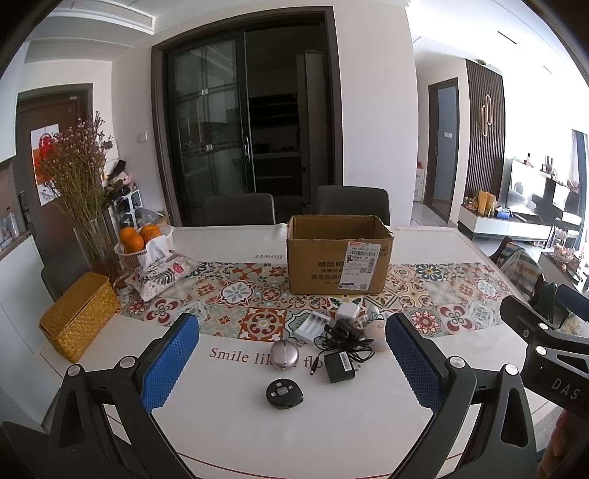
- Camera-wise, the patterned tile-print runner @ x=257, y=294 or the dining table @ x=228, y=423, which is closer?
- the dining table
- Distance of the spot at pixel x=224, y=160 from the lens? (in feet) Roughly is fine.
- 6 feet
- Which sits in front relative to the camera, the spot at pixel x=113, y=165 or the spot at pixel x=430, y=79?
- the spot at pixel x=113, y=165
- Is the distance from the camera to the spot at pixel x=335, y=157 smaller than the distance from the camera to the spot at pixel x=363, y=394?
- no
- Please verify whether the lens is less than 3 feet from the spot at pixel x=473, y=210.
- no
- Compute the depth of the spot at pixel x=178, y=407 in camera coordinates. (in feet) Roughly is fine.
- 1 foot
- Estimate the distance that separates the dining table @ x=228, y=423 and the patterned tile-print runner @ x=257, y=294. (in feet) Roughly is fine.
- 1 foot
